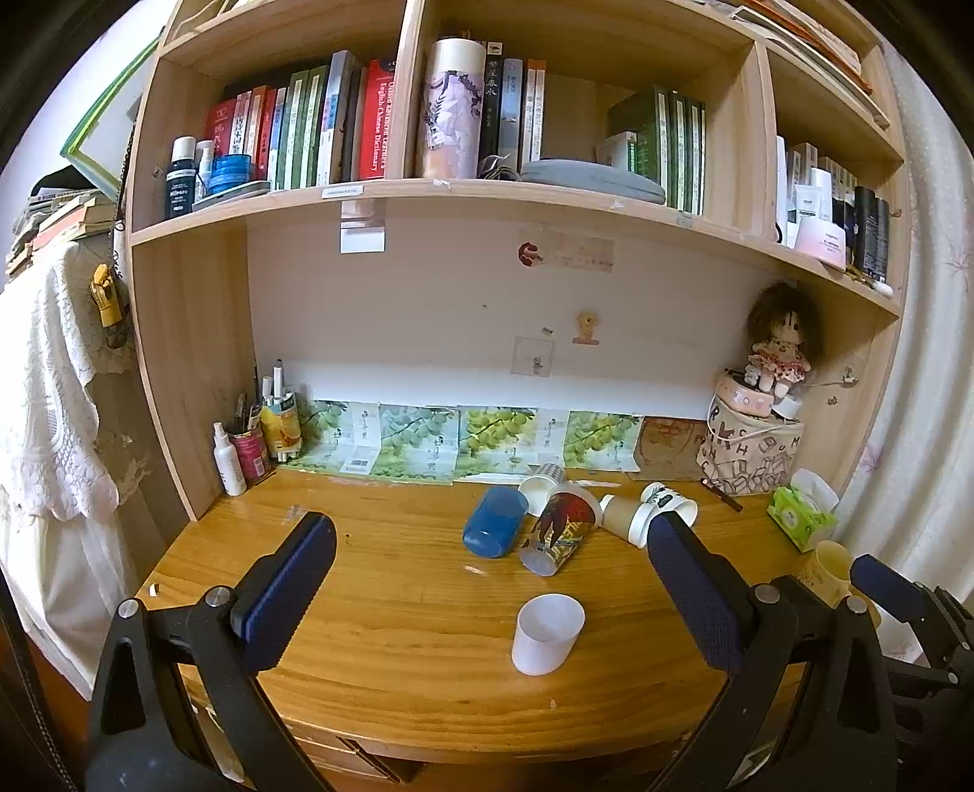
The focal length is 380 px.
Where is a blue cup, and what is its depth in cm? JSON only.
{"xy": [492, 526], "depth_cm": 48.4}
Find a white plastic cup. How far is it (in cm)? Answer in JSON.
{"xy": [549, 619], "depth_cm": 33.2}
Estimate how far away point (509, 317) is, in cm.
63.7
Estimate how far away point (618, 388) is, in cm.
69.1
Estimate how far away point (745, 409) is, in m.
0.588
